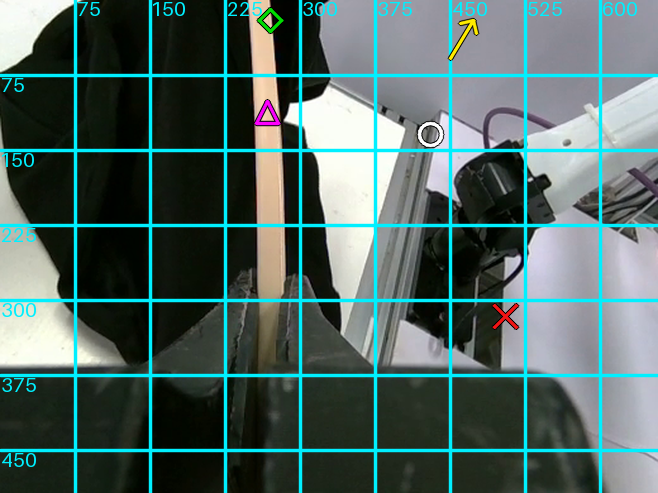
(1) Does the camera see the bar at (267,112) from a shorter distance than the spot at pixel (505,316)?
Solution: Yes
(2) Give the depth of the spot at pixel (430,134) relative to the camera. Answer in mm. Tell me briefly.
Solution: Around 731 millimetres.
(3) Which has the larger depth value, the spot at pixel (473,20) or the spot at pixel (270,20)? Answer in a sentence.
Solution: The spot at pixel (473,20) sits farther back.
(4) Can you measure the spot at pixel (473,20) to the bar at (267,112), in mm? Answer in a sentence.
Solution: That's roughly 614 millimetres.
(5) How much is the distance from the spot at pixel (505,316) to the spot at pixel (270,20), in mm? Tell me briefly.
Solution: Approximately 495 millimetres.
